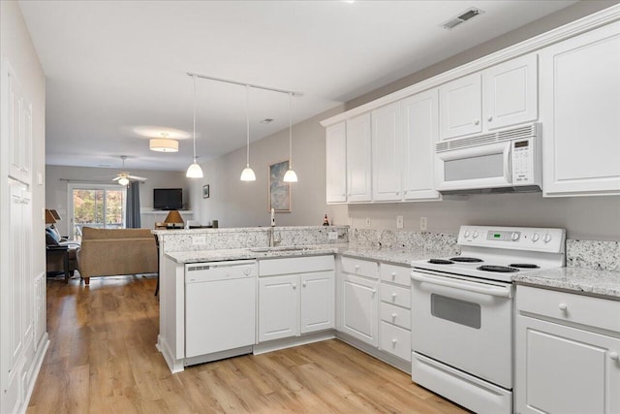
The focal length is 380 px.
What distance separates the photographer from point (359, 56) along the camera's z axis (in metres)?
3.20

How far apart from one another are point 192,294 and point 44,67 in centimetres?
248

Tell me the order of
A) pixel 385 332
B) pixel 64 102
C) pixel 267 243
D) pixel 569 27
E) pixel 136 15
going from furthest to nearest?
pixel 64 102, pixel 267 243, pixel 385 332, pixel 136 15, pixel 569 27

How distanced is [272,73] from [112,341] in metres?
2.93

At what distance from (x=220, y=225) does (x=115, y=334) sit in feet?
16.5

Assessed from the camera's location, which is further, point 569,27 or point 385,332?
point 385,332

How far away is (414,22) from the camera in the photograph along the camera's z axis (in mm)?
2633

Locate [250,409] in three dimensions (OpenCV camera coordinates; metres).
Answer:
(-0.37, 1.26, 2.38)

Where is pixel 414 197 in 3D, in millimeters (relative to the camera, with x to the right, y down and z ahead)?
(851, -79, 3139)

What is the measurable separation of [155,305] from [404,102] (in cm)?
390

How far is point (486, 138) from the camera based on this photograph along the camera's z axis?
2549 millimetres

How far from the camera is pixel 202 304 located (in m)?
2.99

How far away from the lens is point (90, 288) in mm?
6105

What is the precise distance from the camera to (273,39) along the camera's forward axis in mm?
2885

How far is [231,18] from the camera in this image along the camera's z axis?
2582mm

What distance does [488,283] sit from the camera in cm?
219

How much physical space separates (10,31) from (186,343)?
7.52 feet

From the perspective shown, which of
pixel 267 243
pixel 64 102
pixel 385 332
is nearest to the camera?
pixel 385 332

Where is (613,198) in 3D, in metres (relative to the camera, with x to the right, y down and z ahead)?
(1.73, -0.05, 2.19)

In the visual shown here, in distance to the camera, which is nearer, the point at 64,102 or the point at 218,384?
the point at 218,384

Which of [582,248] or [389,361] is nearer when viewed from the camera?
[582,248]

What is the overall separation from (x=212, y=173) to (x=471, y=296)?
7.78 m

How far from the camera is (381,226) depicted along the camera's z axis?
12.9 feet
